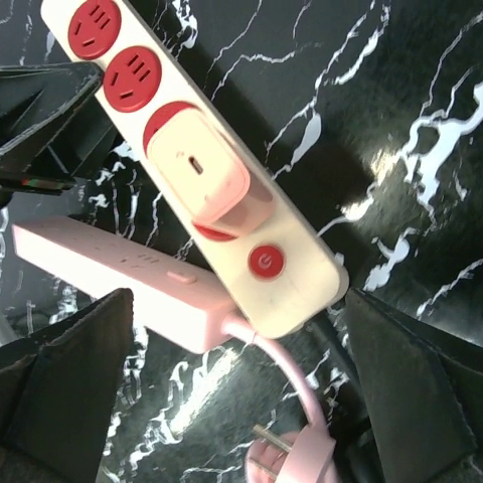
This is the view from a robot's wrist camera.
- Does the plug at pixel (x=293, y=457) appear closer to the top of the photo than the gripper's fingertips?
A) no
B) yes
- A
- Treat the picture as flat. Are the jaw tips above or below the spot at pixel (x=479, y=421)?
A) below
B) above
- B
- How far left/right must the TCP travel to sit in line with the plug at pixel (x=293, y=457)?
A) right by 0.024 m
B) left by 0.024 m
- A
